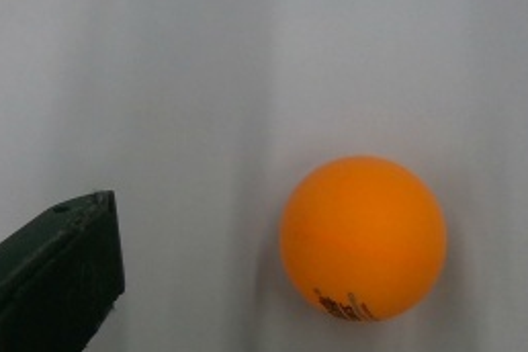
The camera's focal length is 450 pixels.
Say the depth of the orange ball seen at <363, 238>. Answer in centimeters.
Close to 10 cm.
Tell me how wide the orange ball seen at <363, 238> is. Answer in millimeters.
That'd be about 40 mm.
